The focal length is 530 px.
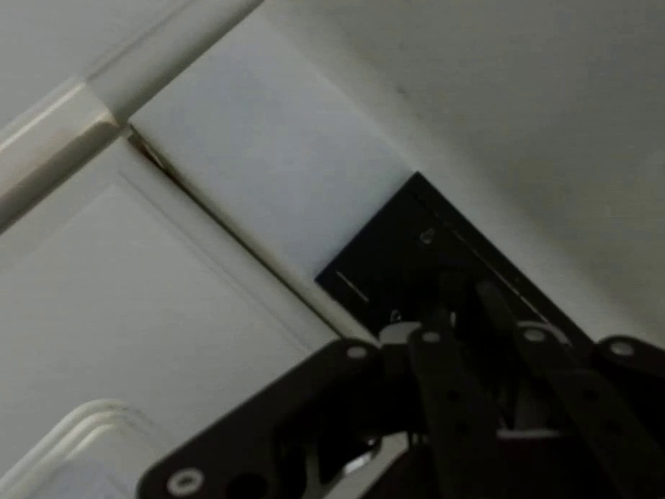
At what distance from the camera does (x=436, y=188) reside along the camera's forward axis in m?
0.175

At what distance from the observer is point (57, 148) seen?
18.0 centimetres

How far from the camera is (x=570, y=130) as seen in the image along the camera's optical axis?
0.145 metres

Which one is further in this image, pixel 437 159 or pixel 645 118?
pixel 437 159

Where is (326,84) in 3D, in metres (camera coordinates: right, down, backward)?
(-0.002, -0.055, -0.178)

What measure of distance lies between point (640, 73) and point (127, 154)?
0.154 meters

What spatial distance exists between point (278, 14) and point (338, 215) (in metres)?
0.071

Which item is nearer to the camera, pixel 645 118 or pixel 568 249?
pixel 645 118

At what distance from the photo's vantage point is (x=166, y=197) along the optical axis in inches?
7.03

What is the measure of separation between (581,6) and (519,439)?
0.101 meters

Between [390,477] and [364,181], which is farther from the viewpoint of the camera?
[364,181]

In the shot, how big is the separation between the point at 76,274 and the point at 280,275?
0.063 meters

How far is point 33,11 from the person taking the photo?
18.1cm

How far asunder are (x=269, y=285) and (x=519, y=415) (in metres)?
0.091

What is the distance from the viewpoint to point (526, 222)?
173 millimetres

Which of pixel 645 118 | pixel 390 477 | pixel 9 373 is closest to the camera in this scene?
pixel 390 477

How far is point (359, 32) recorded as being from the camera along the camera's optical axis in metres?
0.168

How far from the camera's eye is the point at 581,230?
6.42 inches

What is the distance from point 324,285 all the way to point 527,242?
0.070m

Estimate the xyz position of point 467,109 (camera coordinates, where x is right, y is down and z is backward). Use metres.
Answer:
(0.042, -0.043, -0.161)

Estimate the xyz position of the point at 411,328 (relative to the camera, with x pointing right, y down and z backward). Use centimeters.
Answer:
(2.5, 2.4, -16.3)

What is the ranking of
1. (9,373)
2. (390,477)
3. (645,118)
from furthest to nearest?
(9,373) > (645,118) > (390,477)

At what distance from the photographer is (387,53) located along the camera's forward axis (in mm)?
166
